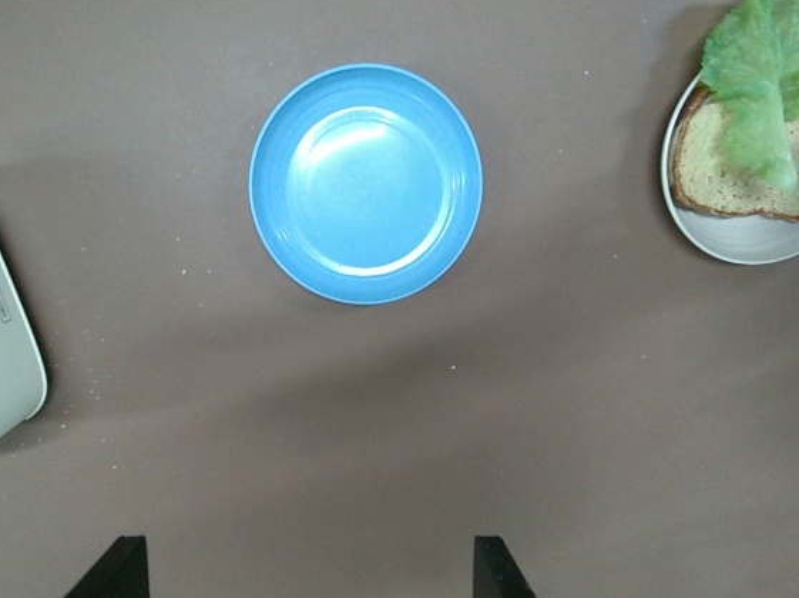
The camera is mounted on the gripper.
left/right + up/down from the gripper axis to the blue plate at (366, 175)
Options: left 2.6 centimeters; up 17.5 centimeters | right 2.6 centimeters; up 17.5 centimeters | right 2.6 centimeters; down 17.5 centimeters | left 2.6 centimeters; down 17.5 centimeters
right 2.6 centimeters; up 17.5 centimeters
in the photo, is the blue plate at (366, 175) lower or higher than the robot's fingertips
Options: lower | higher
higher
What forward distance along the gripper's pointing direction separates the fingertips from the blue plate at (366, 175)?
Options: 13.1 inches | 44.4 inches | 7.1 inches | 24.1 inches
13.1 inches
